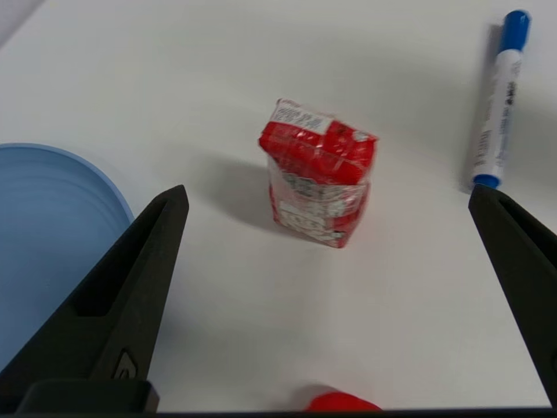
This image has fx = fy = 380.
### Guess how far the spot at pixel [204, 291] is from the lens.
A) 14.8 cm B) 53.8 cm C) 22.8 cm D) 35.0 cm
C

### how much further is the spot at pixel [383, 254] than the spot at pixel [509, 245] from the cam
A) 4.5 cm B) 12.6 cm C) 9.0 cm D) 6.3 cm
B

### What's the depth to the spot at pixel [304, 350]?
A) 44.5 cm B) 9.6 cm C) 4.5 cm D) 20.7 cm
D

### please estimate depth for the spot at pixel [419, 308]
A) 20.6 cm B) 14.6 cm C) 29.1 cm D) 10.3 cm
A

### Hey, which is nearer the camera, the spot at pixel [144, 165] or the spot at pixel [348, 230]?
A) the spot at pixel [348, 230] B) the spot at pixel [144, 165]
A

